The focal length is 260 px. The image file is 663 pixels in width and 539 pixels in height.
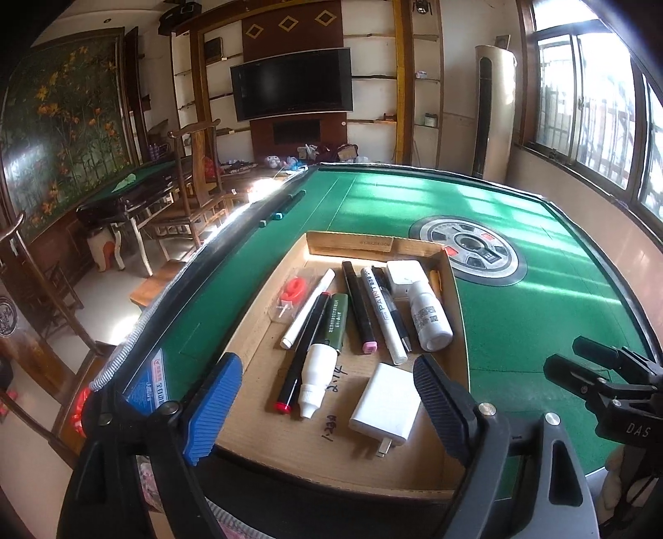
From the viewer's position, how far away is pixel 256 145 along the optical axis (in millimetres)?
2456

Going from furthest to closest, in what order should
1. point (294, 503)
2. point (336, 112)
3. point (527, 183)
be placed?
point (336, 112)
point (527, 183)
point (294, 503)

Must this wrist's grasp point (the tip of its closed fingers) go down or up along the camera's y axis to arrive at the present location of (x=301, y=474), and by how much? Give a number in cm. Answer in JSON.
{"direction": "down", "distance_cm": 8.4}

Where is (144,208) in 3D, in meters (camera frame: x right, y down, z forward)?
(-1.217, -0.518, 1.314)

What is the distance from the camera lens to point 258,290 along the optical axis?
329 millimetres

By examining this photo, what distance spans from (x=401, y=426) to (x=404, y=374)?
4.5 cm

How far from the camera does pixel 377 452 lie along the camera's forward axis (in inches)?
6.20

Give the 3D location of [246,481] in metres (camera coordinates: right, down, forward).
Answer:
(-0.064, 0.153, 0.149)

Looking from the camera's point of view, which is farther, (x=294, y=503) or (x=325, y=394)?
(x=325, y=394)

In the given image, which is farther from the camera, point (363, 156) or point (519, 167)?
point (363, 156)

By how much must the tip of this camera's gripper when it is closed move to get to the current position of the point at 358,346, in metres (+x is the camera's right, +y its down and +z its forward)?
(0.031, 0.025, 0.117)

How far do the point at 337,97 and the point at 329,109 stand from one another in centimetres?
15.2

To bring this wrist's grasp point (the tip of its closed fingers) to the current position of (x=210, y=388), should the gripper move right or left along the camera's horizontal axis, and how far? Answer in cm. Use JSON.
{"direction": "left", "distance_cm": 4.2}

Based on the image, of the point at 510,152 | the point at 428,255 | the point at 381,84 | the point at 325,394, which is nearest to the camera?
the point at 325,394

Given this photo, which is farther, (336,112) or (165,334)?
(336,112)

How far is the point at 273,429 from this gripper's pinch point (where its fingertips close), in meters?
0.11

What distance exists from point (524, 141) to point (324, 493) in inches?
100.68

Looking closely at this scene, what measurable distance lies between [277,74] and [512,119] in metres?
2.19

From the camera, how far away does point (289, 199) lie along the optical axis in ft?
1.81

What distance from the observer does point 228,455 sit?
150 millimetres

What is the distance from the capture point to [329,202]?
0.55 m

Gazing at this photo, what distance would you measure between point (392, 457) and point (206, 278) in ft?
1.08

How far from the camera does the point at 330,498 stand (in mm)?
139

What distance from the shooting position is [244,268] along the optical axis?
367 millimetres

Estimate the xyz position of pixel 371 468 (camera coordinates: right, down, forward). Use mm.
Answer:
(33, 139, 156)

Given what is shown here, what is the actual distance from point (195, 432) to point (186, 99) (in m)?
3.44

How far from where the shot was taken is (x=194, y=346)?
0.26m
